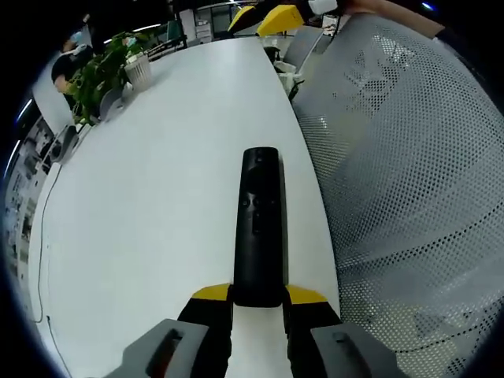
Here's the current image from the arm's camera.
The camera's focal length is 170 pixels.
Side to side, the width of the black remote control is about 0.035 m.
In camera coordinates, the black remote control has a depth of 0.106 m.
